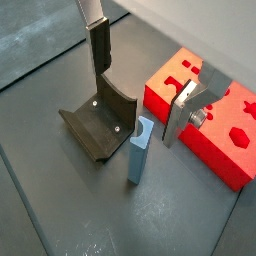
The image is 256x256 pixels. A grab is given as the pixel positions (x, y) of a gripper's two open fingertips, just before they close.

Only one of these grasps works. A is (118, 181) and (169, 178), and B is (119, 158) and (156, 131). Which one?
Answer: B

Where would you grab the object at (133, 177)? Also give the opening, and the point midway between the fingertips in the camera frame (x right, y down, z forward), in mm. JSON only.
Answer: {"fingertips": [[116, 149], [162, 143]], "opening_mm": 73, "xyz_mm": [23, 22, 245]}

